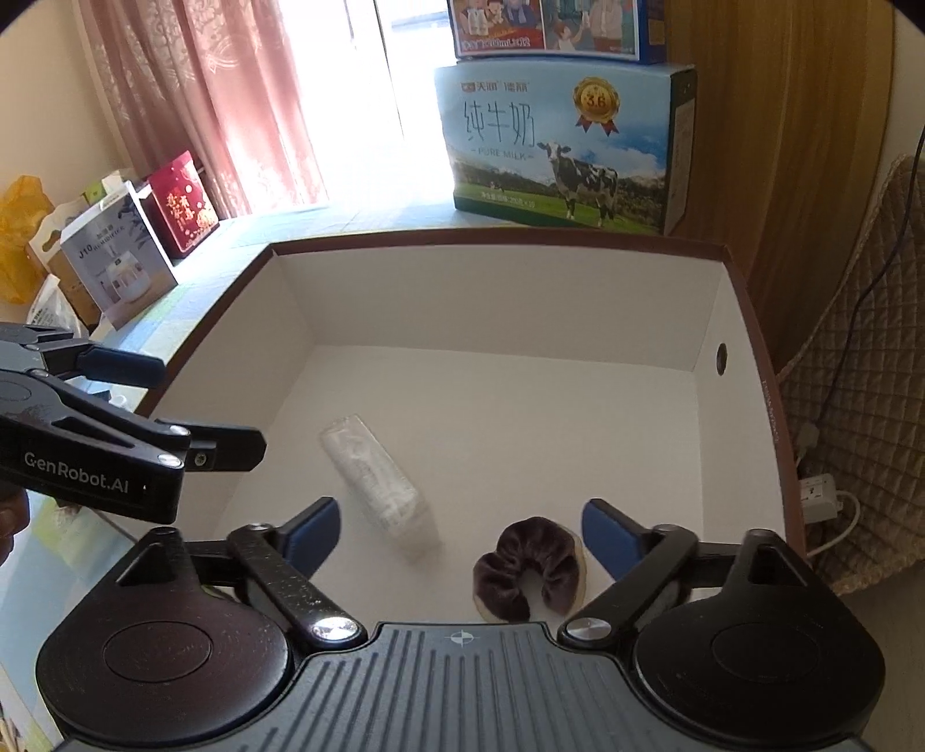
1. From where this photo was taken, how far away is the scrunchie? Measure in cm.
21.6
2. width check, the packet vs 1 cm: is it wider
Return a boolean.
true
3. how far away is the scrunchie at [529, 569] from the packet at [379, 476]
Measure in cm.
9.8
